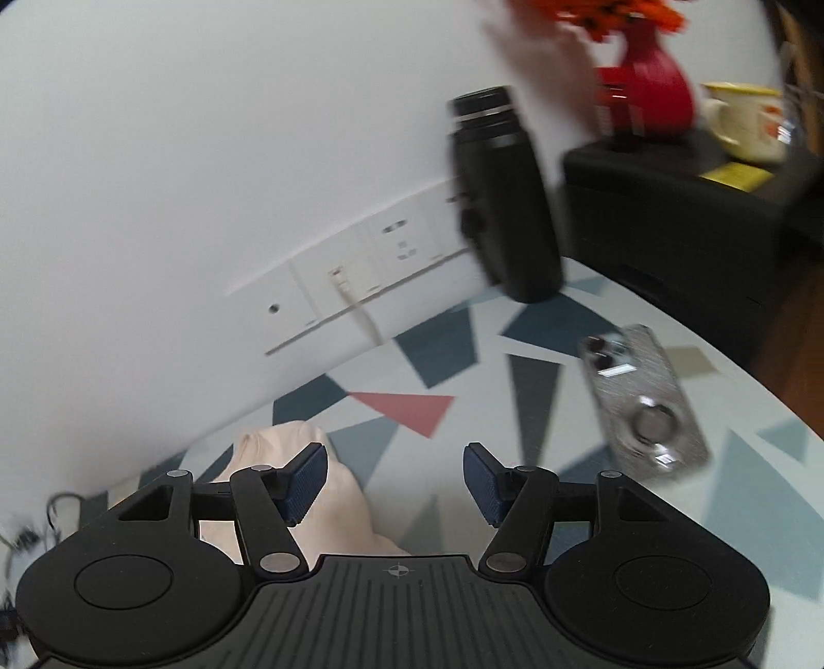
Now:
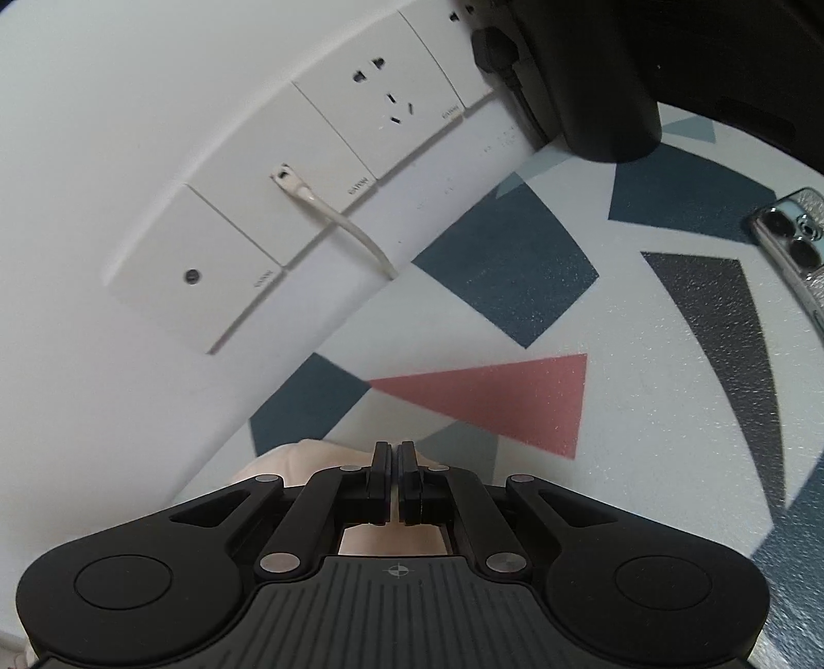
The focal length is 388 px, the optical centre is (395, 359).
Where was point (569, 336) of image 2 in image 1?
[450, 387]
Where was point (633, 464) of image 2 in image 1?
[458, 456]
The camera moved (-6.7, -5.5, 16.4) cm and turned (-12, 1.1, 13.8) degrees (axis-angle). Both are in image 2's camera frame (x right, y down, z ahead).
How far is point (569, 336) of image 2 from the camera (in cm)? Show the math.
In image 1: (450, 387)
Lens distortion: too large to triangulate
Depth by eye ≈ 23.0 cm
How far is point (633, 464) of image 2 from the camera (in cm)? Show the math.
In image 1: (458, 456)
Lens distortion: too large to triangulate
Depth by eye ≈ 17.1 cm
